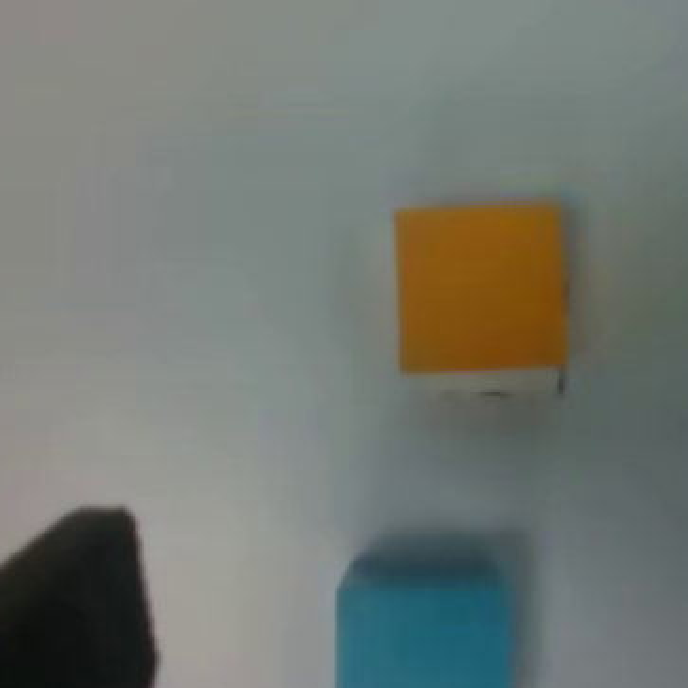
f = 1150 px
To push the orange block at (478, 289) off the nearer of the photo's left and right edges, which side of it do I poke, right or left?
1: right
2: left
2: left
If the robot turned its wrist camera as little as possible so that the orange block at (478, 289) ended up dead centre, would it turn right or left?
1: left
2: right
2: right
